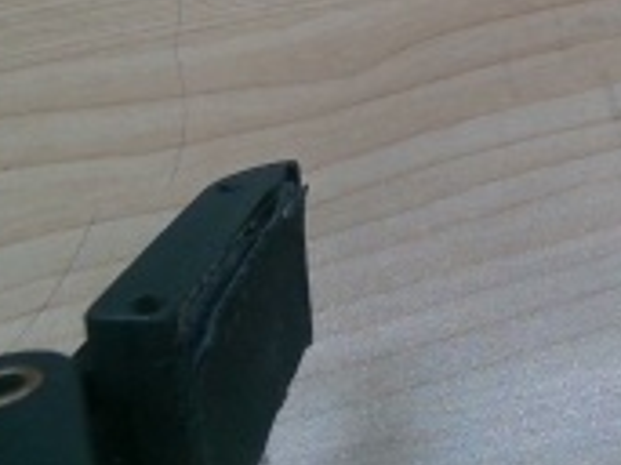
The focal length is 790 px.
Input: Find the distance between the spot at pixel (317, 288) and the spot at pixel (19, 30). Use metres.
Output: Close to 0.095 m.
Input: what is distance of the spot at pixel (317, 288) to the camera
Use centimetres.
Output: The spot at pixel (317, 288) sits about 14.8 cm away.
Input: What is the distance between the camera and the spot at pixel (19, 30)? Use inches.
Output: It's roughly 7.5 in from the lens.
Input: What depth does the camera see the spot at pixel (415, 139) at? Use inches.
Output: 6.2 in, roughly.
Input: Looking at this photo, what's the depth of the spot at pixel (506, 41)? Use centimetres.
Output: Around 16.2 cm.
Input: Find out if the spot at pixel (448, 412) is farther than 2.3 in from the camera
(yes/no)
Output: yes
